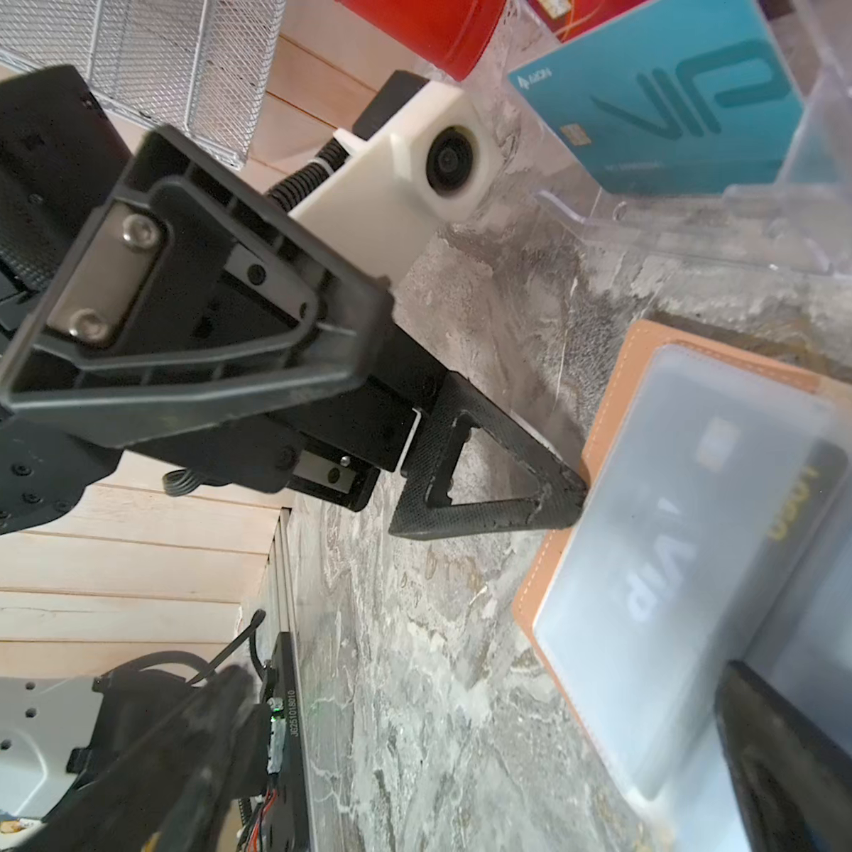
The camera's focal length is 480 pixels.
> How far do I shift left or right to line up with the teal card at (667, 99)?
4.2 cm right
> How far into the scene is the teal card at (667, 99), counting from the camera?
11.3 cm
